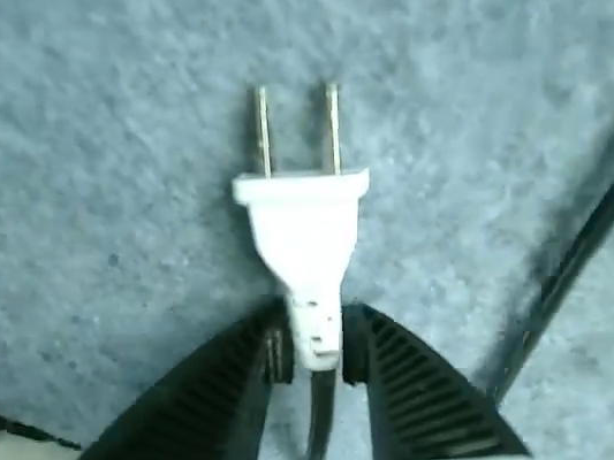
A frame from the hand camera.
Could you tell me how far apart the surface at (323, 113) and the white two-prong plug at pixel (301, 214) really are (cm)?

1.9 cm

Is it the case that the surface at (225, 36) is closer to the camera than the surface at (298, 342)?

yes

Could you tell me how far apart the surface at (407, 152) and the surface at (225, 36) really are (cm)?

3.8 cm

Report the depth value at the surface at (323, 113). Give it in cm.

9.5 cm

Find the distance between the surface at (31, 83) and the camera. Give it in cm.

9.7 cm

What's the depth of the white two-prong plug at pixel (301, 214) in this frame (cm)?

9.5 cm

